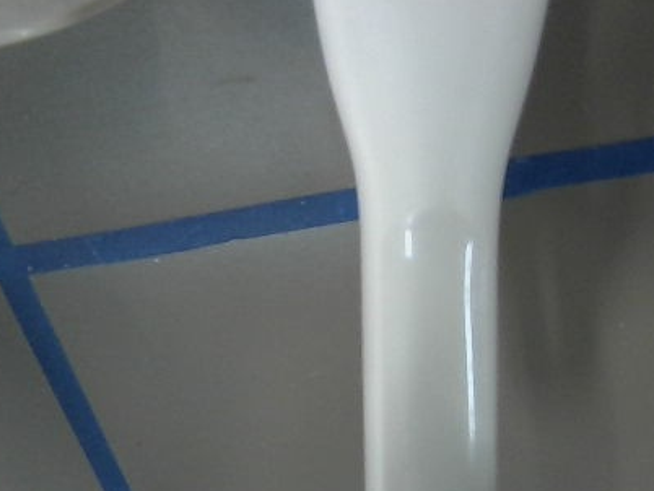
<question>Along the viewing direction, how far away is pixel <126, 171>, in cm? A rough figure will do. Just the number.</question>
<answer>21</answer>
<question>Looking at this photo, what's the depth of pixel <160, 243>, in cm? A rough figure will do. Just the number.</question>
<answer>22</answer>
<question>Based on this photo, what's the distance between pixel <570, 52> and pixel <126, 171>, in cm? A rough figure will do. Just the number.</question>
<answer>12</answer>
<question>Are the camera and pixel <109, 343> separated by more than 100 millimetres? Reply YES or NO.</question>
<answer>YES.</answer>
